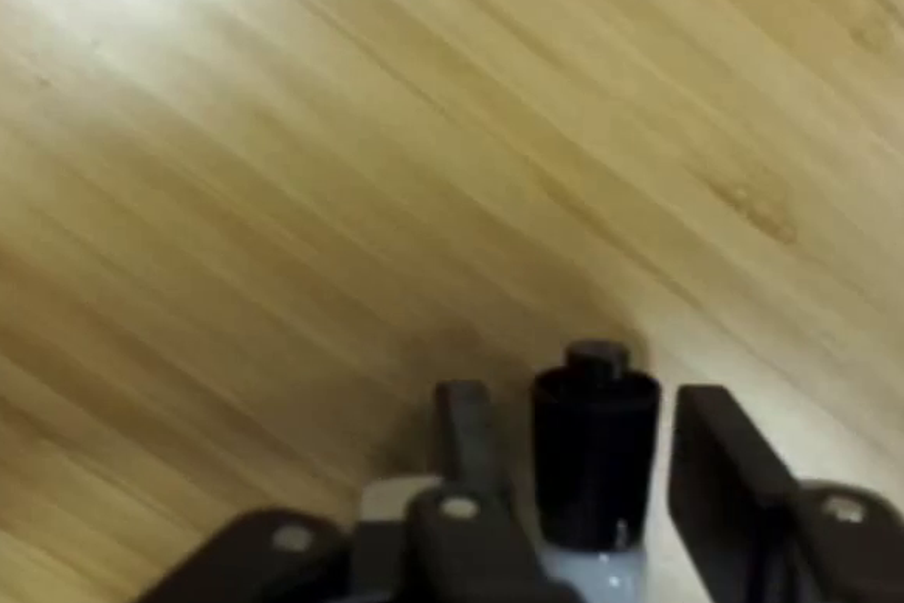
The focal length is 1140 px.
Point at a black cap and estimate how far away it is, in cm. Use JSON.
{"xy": [596, 399], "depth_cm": 15.9}
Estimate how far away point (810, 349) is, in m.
0.184
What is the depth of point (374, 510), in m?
0.160
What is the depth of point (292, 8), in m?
0.163
